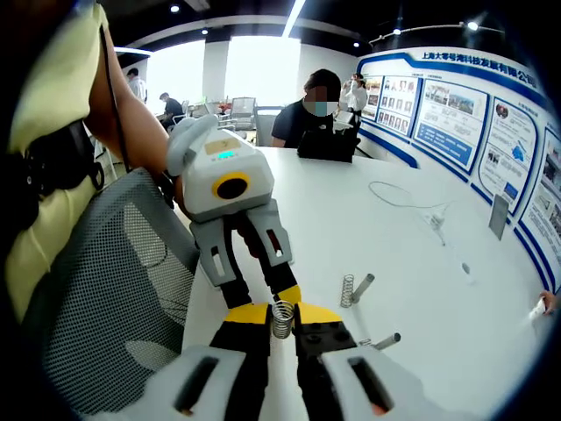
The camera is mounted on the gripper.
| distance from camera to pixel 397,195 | 529 millimeters |
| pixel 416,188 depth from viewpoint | 621 millimeters |
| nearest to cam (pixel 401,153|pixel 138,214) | pixel 138,214 |
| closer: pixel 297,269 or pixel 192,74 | pixel 297,269 |
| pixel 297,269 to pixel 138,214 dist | 243 millimeters |
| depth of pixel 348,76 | 3405 millimeters |
